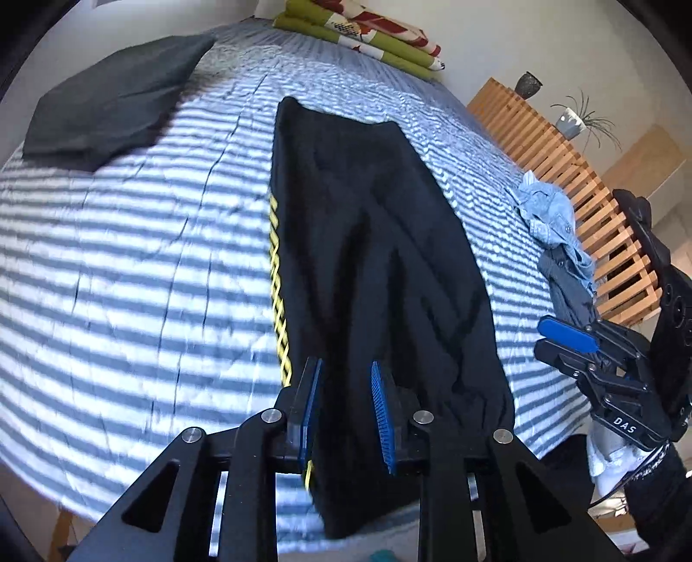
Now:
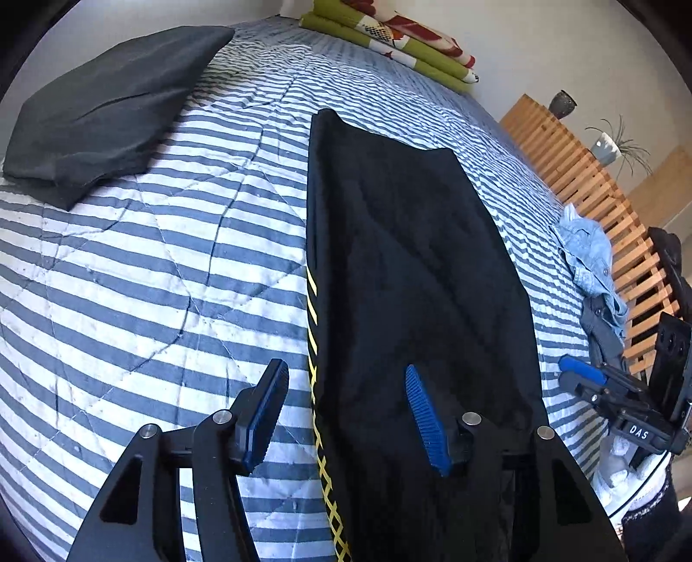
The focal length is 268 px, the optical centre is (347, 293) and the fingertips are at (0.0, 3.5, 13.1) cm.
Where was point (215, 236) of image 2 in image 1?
[204, 186]
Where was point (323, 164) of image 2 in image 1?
[284, 137]
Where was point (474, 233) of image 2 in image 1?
[417, 187]
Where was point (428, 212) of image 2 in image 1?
[375, 172]
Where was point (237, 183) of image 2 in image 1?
[221, 150]
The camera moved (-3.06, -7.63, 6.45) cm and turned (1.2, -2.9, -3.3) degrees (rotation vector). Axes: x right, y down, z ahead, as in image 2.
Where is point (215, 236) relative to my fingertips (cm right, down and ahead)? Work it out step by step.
Match in image 1: (204, 186)
Lens distortion: too large to triangulate
Depth ≈ 17.4 cm
Right of the camera ≈ -9.6 cm
Down from the camera ≈ -4.2 cm
Offset = (right, down, depth) - fingertips = (-9.6, -4.2, 17.4) - (0.0, 3.5, 13.1) = (-9.6, -7.7, 4.3) cm
If I closed now, would that point be between the fingertips? no
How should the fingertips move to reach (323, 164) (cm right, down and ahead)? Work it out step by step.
Match in image 1: (284, 137)
Lens distortion: too large to triangulate
Depth ≈ 23.6 cm
Right of the camera ≈ -2.3 cm
Down from the camera ≈ -12.5 cm
Offset = (right, down, depth) - fingertips = (-2.3, -12.5, 23.6) - (0.0, 3.5, 13.1) = (-2.3, -16.0, 10.5) cm
If I closed now, would that point be between the fingertips? no
